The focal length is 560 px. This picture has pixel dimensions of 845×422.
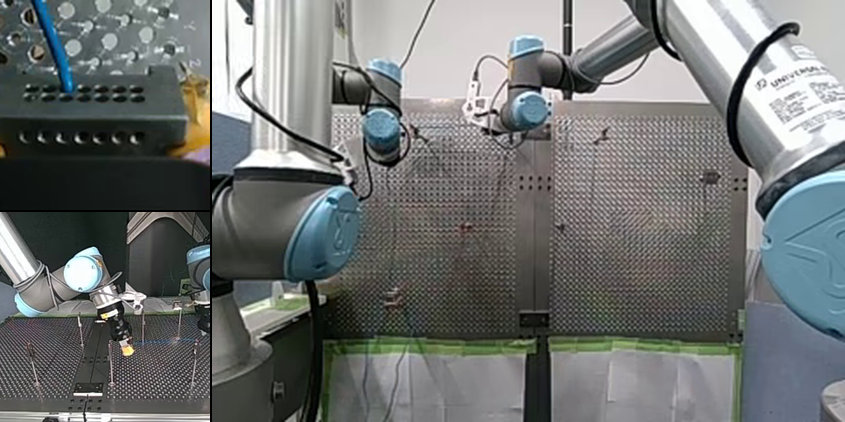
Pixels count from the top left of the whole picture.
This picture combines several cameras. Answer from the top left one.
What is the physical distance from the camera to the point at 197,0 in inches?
12.15

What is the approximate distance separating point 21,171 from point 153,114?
3.7 cm

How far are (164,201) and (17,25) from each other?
0.762 ft

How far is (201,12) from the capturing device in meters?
0.310

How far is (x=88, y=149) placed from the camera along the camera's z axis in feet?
0.376

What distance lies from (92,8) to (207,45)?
68mm

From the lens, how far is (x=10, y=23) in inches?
11.79

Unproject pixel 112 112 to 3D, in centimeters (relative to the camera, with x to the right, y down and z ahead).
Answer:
(0.1, 0.1, 11.3)

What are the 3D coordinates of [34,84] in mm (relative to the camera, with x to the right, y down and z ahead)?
(-15, -4, 121)

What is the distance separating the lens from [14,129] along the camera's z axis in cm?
11.3

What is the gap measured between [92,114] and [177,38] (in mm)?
208

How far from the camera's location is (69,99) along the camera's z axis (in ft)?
0.386

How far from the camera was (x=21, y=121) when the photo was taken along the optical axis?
0.112 m

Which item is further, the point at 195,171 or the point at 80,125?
the point at 80,125

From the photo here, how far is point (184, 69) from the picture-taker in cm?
31.5

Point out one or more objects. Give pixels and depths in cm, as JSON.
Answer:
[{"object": "connector", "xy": [80, 105], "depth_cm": 11.5}]
